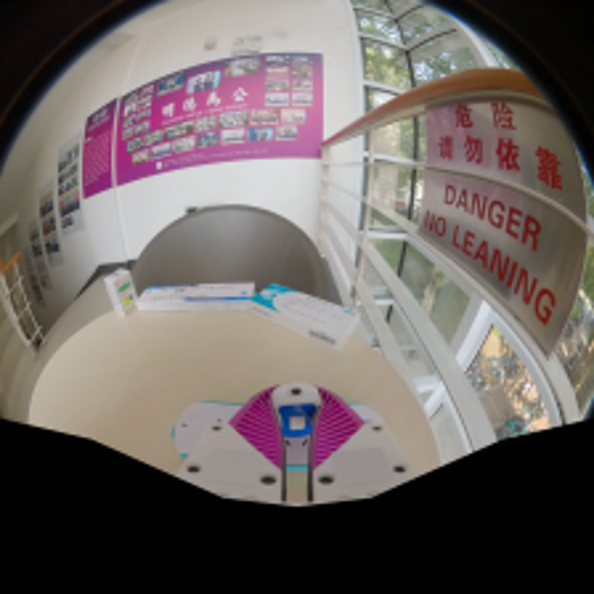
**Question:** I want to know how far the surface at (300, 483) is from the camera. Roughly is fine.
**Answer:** Close to 0.15 metres.

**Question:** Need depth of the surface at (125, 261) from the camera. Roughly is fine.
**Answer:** That's 2.24 metres.

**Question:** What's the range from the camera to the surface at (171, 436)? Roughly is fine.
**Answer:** 0.17 metres, roughly.

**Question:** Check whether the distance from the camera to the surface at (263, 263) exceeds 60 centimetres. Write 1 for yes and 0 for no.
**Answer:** 1

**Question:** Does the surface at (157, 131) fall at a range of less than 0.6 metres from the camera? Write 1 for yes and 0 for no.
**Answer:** 0

